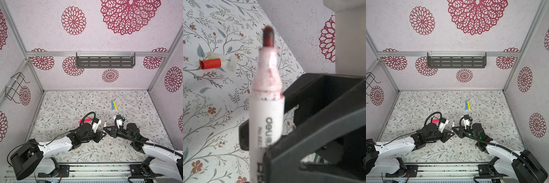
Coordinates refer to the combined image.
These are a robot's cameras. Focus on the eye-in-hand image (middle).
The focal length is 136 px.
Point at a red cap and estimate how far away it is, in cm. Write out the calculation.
Location: (210, 64)
Endpoints: (200, 65), (221, 63)
Apparent span = √((221 − 200)² + (65 − 63)²) = 21 px
True span ≈ 3.9 cm
Distance from the camera = focal length × true span / apparent span = 136 × 3.9 / 21 = 25.3 cm
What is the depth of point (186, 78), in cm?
23.6
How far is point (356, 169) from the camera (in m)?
0.085
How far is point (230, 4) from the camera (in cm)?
41.8
